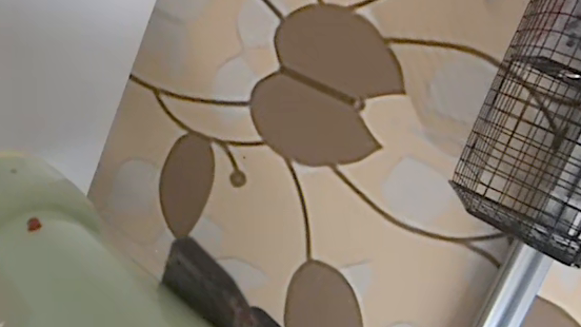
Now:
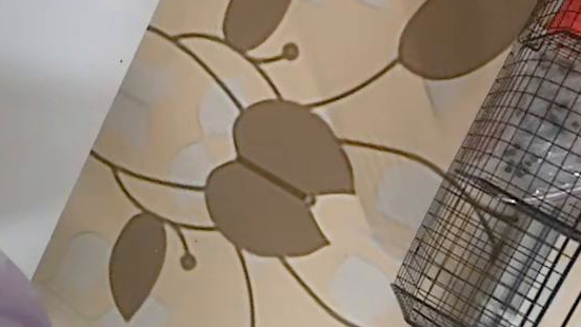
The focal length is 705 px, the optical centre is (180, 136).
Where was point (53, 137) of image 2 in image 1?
[91, 55]
